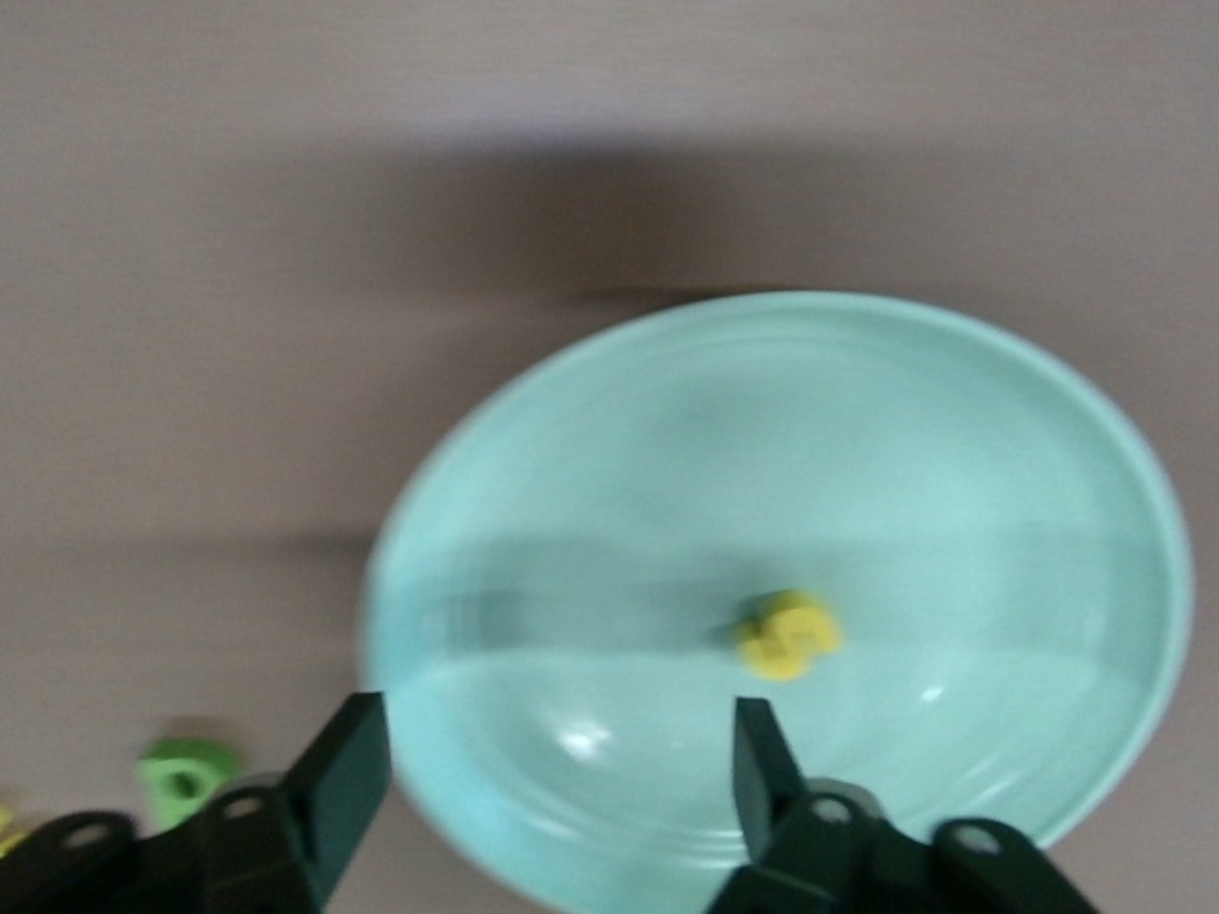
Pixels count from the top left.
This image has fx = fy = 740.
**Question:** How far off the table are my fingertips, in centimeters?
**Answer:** Roughly 4.5 cm.

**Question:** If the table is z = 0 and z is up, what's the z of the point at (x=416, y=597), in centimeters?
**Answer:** Roughly 1.9 cm.

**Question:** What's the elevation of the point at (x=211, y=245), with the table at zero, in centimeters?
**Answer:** Roughly 0.0 cm.

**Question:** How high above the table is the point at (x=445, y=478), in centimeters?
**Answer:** Roughly 2.3 cm.

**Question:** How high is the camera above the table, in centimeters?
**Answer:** Roughly 17.1 cm.

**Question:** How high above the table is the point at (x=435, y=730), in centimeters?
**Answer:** Roughly 1.9 cm.

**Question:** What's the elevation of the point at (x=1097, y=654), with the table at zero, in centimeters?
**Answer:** Roughly 1.8 cm.

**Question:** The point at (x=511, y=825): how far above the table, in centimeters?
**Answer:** Roughly 1.9 cm.

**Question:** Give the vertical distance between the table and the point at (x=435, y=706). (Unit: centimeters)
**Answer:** Roughly 1.7 cm.

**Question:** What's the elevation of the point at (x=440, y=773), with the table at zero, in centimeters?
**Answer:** Roughly 2.2 cm.

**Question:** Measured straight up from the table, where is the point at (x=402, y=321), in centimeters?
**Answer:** Roughly 0.0 cm.

